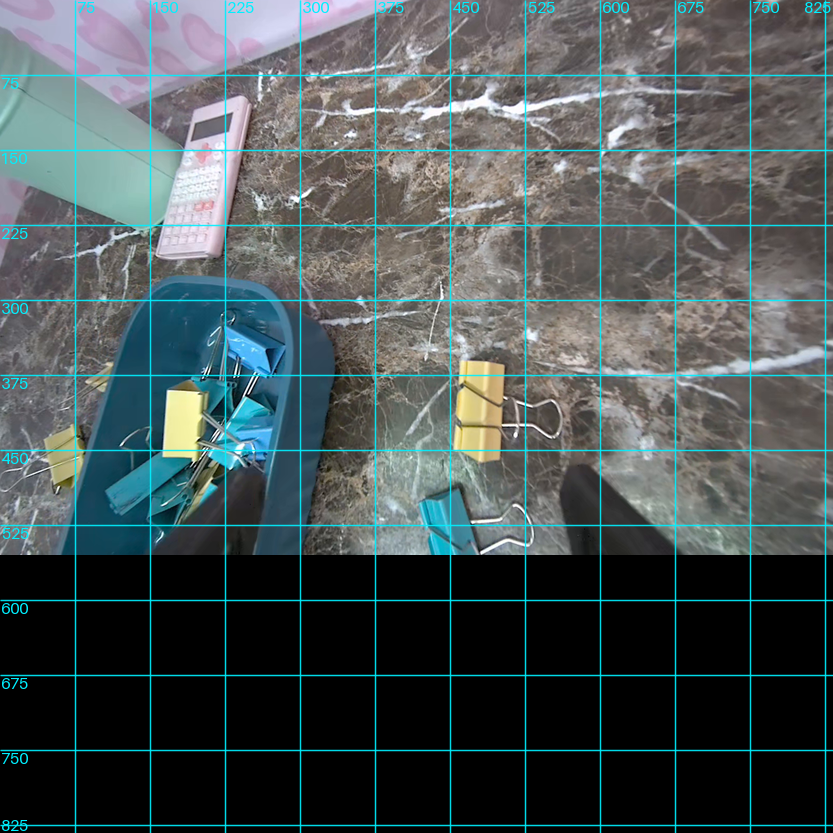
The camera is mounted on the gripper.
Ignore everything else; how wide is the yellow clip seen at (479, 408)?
Around 0.027 metres
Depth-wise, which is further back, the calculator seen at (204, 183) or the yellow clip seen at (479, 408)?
The calculator
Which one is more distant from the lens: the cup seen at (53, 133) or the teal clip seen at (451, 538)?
The cup
